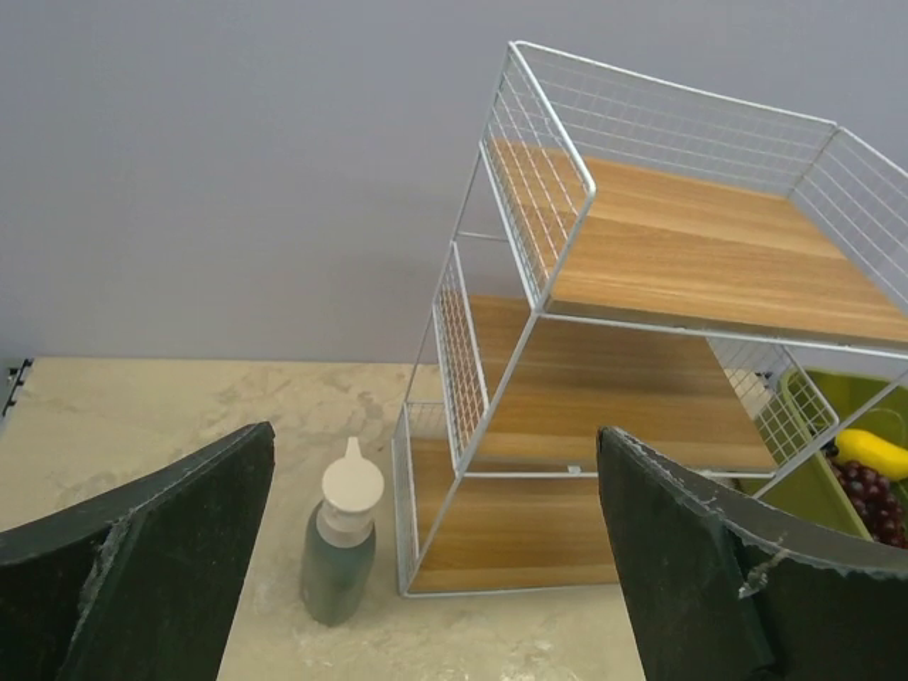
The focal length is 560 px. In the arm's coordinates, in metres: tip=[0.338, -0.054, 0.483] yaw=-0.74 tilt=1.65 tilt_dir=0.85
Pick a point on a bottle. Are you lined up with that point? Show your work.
Bottle: pixel (338, 554)
Where the gripper would land if lowered vertically: below the picture
Gap right in the picture ≈ -0.013 m
Gap up in the picture ≈ 0.121 m
Picture right, in the arm's axes = (cos(yaw), sin(yaw)) = (cos(-0.74), sin(-0.74)) = (0.738, -0.674)
Picture up, in the arm's axes = (-sin(yaw), cos(yaw)) = (0.674, 0.738)
Move = gap right * picture right + gap up * picture up = -0.013 * (0.738, -0.674) + 0.121 * (0.674, 0.738) = (0.072, 0.098) m
Target = tip + move = (0.338, -0.054) + (0.072, 0.098) = (0.410, 0.044) m
Distance to move = sqrt(0.072^2 + 0.098^2) = 0.122 m
Lined up (within 0.02 m)? 0.122 >= 0.02, so no
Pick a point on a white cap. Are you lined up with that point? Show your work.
White cap: pixel (351, 481)
Where the gripper would land if lowered vertically: below the picture
Gap right in the picture ≈ -0.013 m
Gap up in the picture ≈ 0.145 m
Picture right, in the arm's axes = (cos(yaw), sin(yaw)) = (cos(-0.74), sin(-0.74)) = (0.738, -0.674)
Picture up, in the arm's axes = (-sin(yaw), cos(yaw)) = (0.674, 0.738)
Move = gap right * picture right + gap up * picture up = -0.013 * (0.738, -0.674) + 0.145 * (0.674, 0.738) = (0.088, 0.116) m
Target = tip + move = (0.338, -0.054) + (0.088, 0.116) = (0.426, 0.062) m
Distance to move = sqrt(0.088^2 + 0.116^2) = 0.146 m
Lined up (within 0.02 m)? 0.146 >= 0.02, so no
